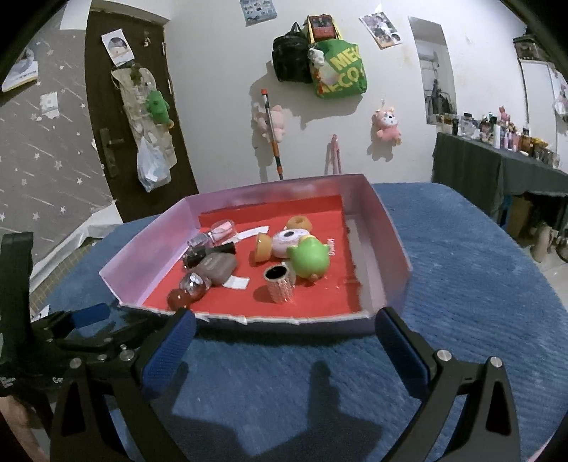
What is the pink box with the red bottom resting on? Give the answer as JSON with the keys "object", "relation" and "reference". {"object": "pink box", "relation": "on", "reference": "blue surface"}
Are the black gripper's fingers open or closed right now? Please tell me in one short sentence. The gripper is open.
How far into the scene is the spot @ 181,297, counting from the camera? Answer in centimeters. Number only. 20.6
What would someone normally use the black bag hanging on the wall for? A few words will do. carrying belongings
